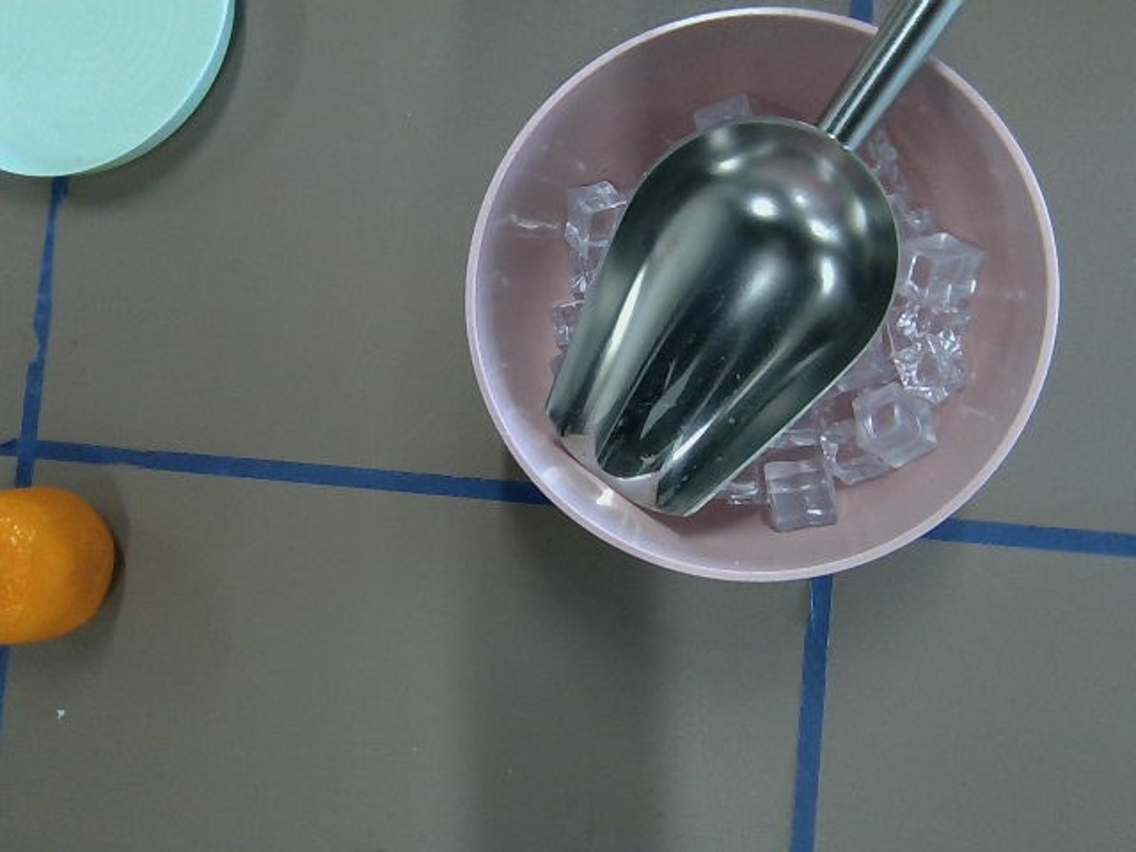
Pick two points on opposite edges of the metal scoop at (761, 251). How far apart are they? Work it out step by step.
True size ≈ 16.8 cm
Edges: (636, 502), (849, 76)
Size in the image = √((849 − 636)² + (502 − 76)²) = 476 px
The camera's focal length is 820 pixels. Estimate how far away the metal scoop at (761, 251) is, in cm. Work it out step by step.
Depth = focal length × true size / size in the image = 820 × 16.8 / 476 = 28.9 cm
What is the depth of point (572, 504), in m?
0.294
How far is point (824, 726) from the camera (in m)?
0.367
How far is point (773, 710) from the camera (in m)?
0.370
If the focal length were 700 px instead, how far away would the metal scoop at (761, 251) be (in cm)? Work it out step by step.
Depth = focal length × true size / size in the image = 700 × 16.8 / 476 = 24.7 cm
